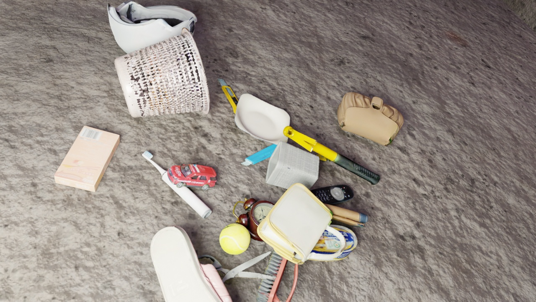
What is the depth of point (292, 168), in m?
0.936
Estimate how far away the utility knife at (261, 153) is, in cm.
103.5
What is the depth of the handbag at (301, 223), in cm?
82.9
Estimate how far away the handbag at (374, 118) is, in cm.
120.1
